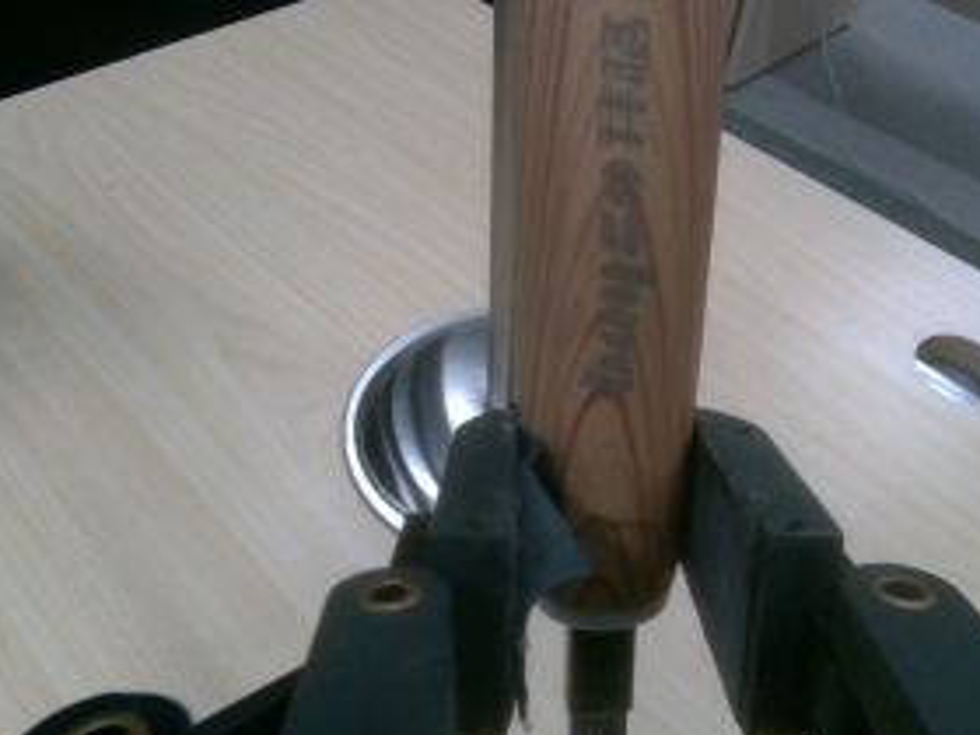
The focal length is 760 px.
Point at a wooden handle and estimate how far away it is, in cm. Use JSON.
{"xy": [614, 64], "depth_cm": 8.3}
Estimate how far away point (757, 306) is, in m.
0.421
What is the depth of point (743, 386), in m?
0.385
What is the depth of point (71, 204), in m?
0.430
